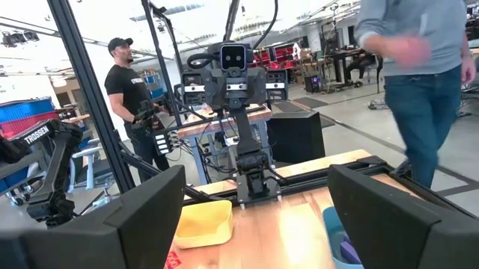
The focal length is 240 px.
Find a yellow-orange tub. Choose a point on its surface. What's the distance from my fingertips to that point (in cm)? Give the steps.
Where the fingertips would meet: pixel (262, 174), depth ≈ 10.9 cm
Yellow-orange tub: pixel (202, 223), depth ≈ 62.5 cm
Forward = object depth − fingertip depth = 62.5 − 10.9 = 51.6 cm
Right of the fingertips ≈ -10.5 cm
Down from the fingertips ≈ 21.5 cm
Distance = √(forward² + right² + down²) = √(51.6² + (-10.5)² + 21.5²) = 56.9 cm
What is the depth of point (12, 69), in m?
4.04
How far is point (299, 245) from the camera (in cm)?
49.9
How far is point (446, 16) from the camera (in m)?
1.04
